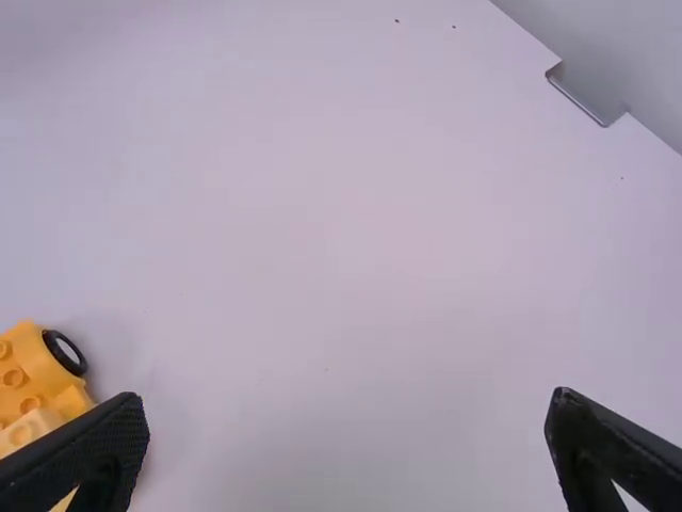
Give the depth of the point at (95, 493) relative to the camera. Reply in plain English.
It's 3.2 inches away.
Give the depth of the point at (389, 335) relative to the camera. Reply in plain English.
It's 9.3 inches away.
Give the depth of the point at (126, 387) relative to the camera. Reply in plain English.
It's 8.3 inches away.
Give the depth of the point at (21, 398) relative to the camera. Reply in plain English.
It's 7.3 inches away.
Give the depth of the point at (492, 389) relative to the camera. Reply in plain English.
It's 9.1 inches away.
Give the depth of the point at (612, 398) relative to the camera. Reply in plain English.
It's 9.3 inches away.
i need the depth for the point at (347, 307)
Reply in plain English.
Close to 9.5 inches.
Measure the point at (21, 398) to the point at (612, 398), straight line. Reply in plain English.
Estimated: 11.9 inches.
